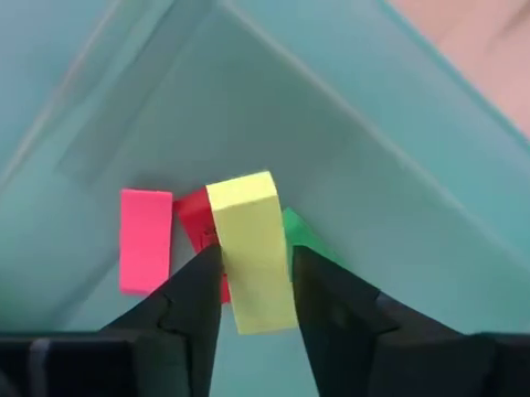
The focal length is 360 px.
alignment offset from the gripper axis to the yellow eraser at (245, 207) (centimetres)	0.6 left, 2.0 up
